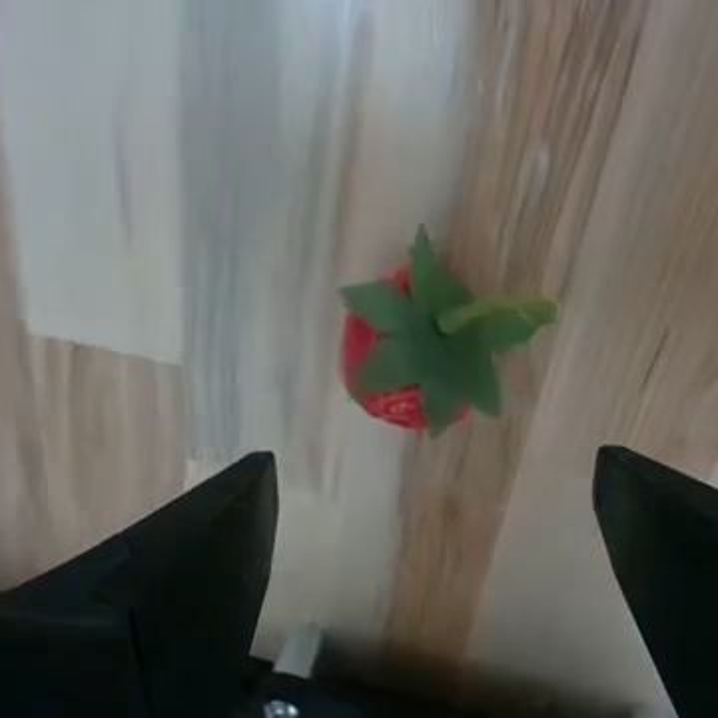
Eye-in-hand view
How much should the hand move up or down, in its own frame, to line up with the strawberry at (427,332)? 0.8in up
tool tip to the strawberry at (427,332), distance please 1.1in
